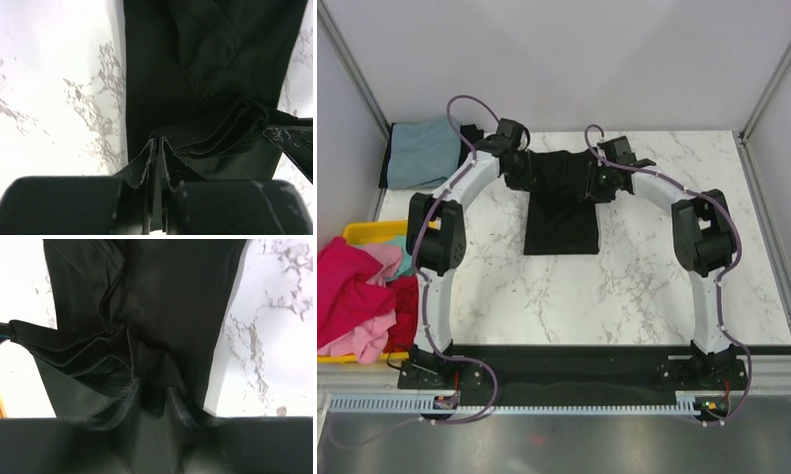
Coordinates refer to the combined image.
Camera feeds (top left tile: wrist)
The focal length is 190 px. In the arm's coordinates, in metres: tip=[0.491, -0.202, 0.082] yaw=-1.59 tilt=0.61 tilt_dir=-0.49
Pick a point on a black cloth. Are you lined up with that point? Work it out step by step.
Black cloth: at (210, 73)
Spot straight below the gripper: (139, 116)
Error right in the image ≈ 0.076 m
Error up in the image ≈ 0.043 m
Image right, in the arm's axes = (cos(yaw), sin(yaw)) = (cos(-1.59), sin(-1.59)) = (-0.019, -1.000)
Image up, in the arm's axes = (-sin(yaw), cos(yaw)) = (1.000, -0.019)
Move = error right · image right + error up · image up = 0.076 · (-0.019, -1.000) + 0.043 · (1.000, -0.019) = (0.042, -0.077) m
New position = tip + move = (0.491, -0.202) + (0.042, -0.077) = (0.533, -0.279) m
Length of the move = √(0.042² + (-0.077)²) = 0.088 m
Lined up (within 0.02 m)? 0.088 ≥ 0.02, so no
